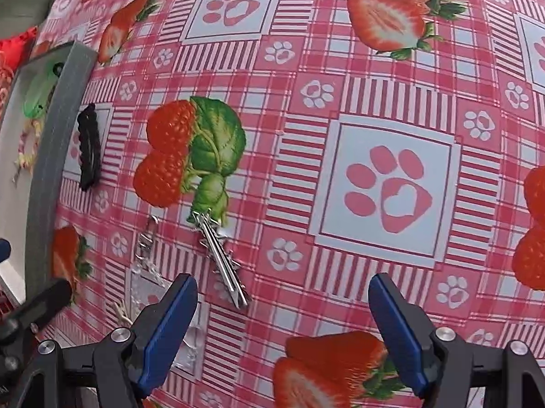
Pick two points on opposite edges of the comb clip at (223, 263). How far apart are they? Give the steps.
Actual span ≈ 6.3 cm
Opposite edges: (199, 212), (246, 309)
Apparent span = √((246 - 199)² + (309 - 212)²) = 108 px
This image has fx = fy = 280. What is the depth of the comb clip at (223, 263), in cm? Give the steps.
Distance = focal length × actual span / apparent span = 280 × 6.3 / 108 = 16.3 cm
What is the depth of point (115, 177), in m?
0.195
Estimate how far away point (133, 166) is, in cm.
18.9
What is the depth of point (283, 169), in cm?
15.8
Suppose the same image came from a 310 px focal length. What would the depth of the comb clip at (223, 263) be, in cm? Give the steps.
Distance = focal length × actual span / apparent span = 310 × 6.3 / 108 = 18.1 cm
